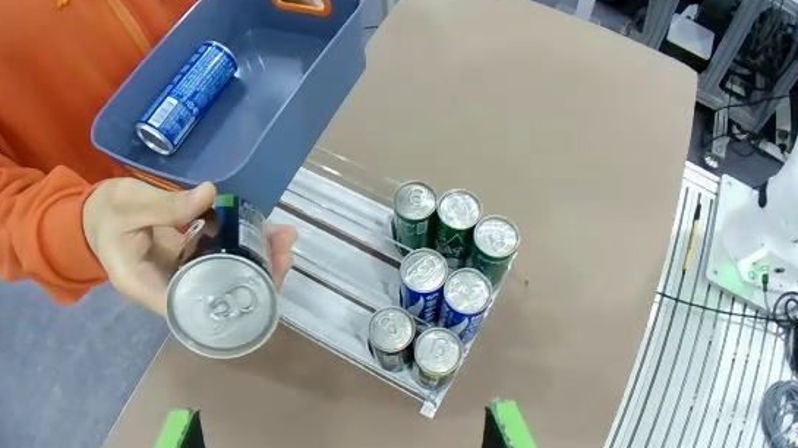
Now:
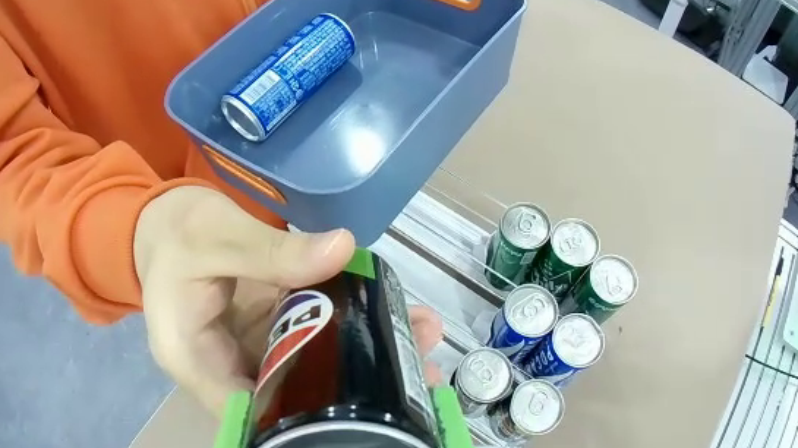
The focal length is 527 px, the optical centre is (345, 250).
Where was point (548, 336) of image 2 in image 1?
[440, 290]
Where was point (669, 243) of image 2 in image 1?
[569, 201]
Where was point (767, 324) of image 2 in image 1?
[690, 266]
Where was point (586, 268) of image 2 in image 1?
[471, 230]
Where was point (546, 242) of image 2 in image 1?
[434, 211]
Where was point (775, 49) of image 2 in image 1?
[696, 7]
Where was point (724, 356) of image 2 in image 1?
[632, 296]
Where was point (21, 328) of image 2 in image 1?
[5, 360]
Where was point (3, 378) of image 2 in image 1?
out of view
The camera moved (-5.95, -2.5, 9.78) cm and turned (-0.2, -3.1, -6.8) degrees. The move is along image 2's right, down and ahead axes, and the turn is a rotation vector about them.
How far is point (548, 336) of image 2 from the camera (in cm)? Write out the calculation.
In image 1: (440, 290)
Lens distortion: too large to triangulate
Depth ≈ 46.5 cm
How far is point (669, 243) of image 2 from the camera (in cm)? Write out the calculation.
In image 1: (569, 201)
Lens distortion: too large to triangulate
Depth ≈ 62.2 cm
